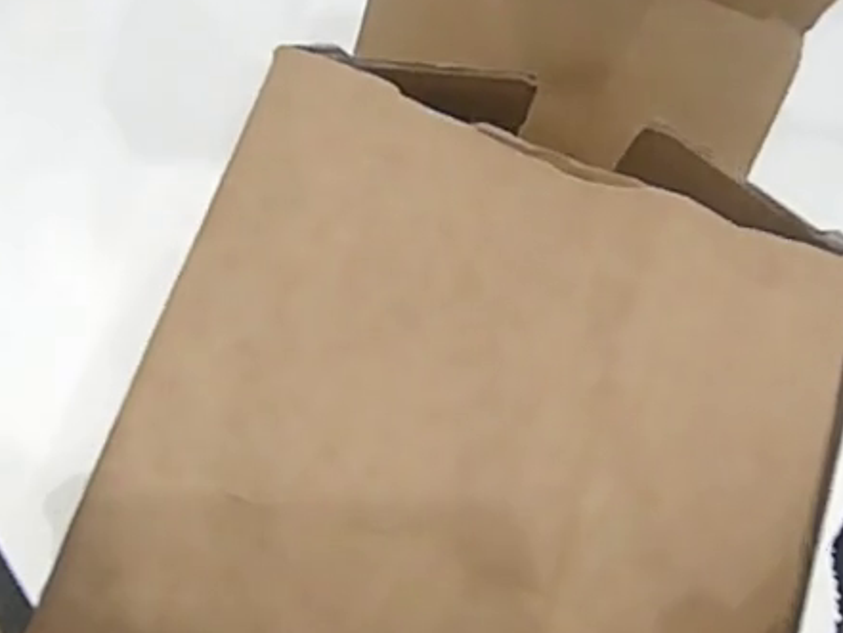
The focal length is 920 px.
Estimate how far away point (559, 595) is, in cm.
10.0
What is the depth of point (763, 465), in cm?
11.0
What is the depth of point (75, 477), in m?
0.174
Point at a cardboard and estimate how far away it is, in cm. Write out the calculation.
Pixel: (453, 502)
Opposite edges: (156, 331), (814, 544)
Span in the image = √((814 − 156)² + (544 − 331)²) = 692 px
Physical span ≈ 8.1 cm
Distance = focal length × physical span ÷ span in the image = 920 × 8.1 ÷ 692 = 10.8 cm
